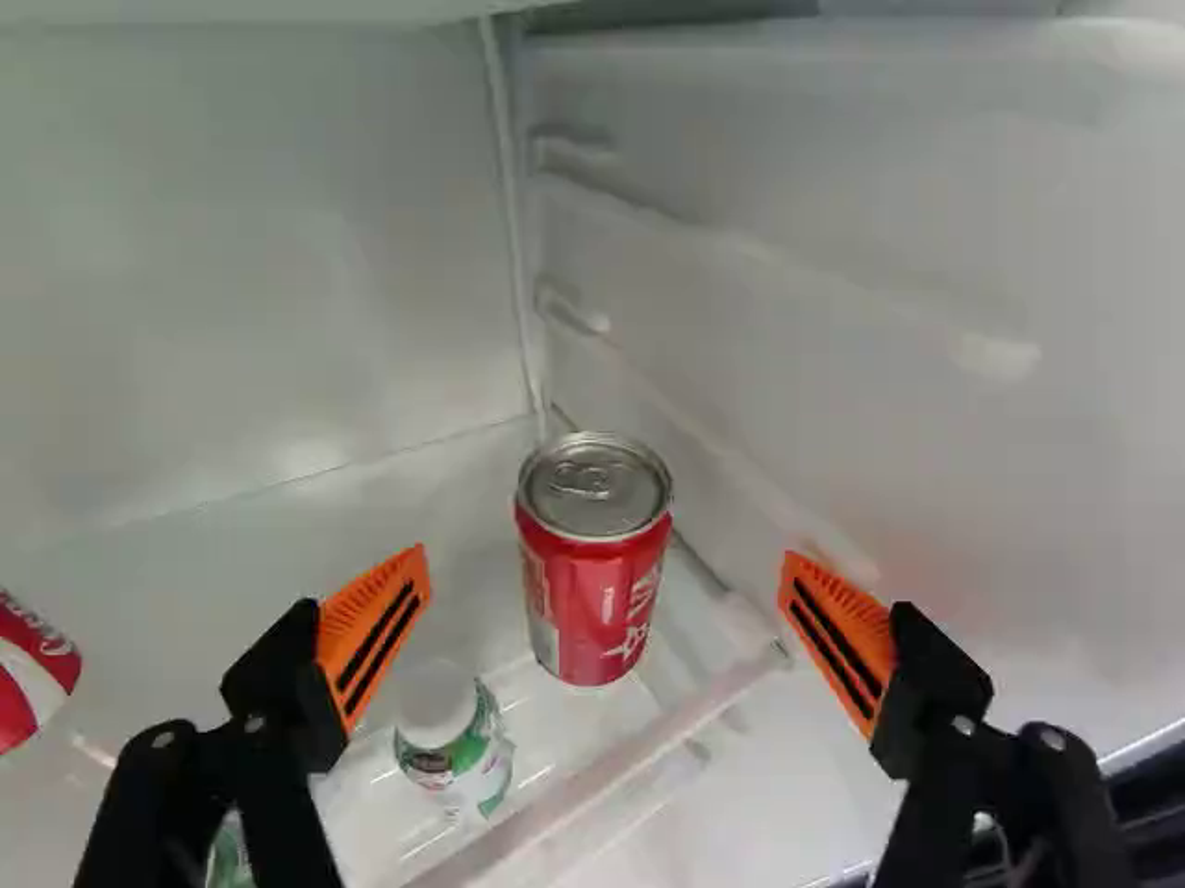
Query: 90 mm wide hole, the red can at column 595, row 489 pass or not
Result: yes
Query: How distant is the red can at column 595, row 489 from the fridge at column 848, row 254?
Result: 106 mm
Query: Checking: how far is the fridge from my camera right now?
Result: 131 mm
